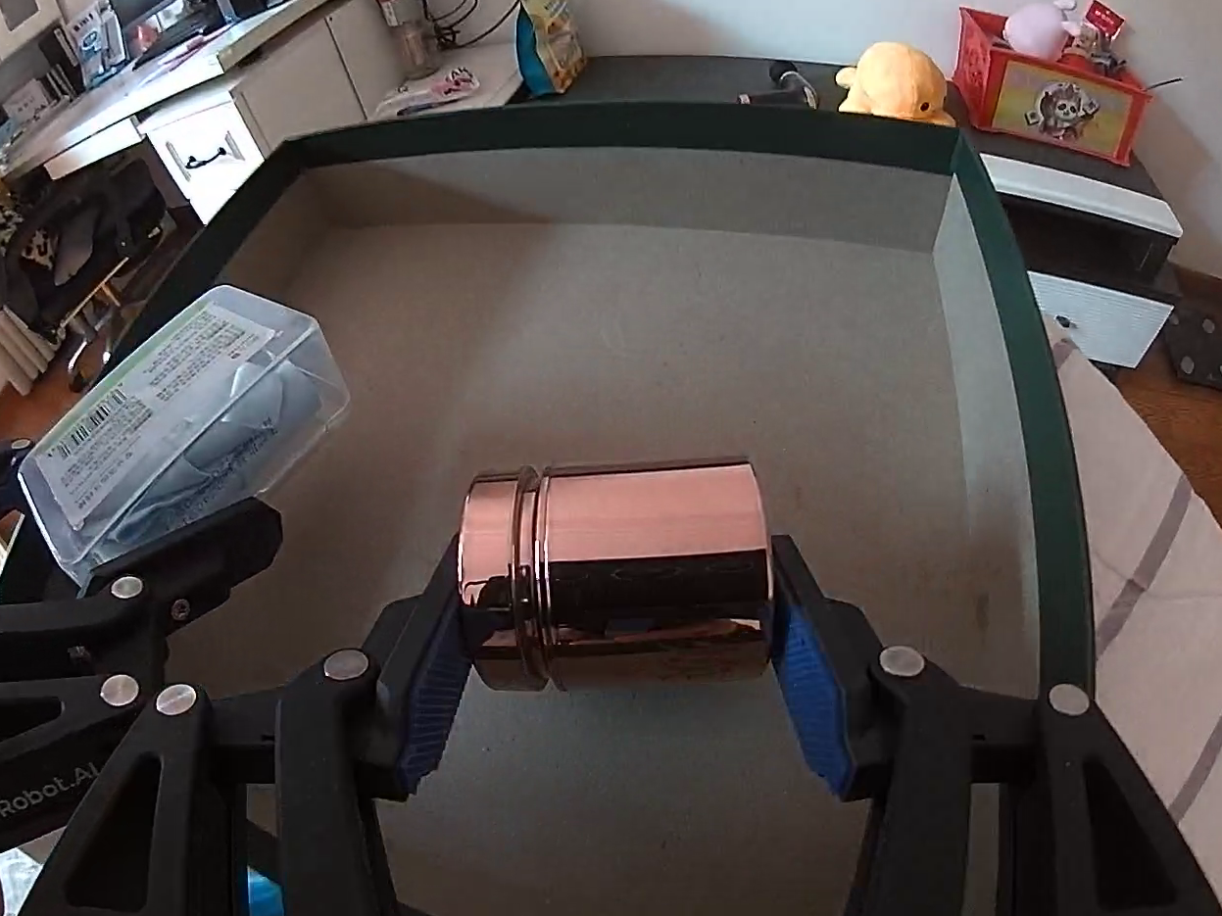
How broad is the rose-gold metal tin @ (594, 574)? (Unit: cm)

Approximately 4.9 centimetres.

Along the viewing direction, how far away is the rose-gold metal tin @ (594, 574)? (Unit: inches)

Approximately 3.5 inches.

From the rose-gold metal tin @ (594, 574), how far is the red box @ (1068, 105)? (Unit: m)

Approximately 1.059 metres.

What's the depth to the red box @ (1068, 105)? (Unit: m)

Approximately 0.680 metres.

